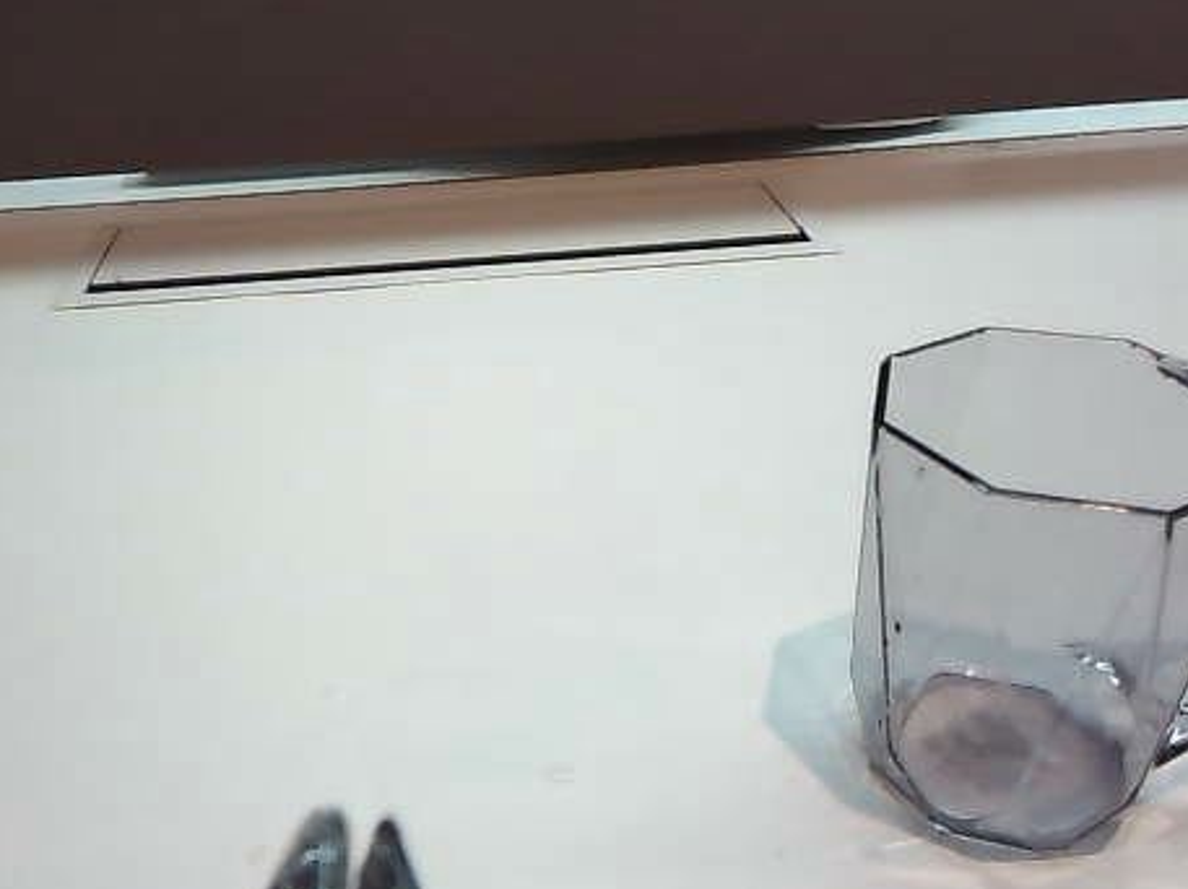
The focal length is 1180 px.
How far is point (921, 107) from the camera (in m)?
0.71
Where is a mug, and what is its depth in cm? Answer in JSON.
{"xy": [1054, 666], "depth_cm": 24.7}
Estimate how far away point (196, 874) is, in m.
0.29
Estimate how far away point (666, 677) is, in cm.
33.8
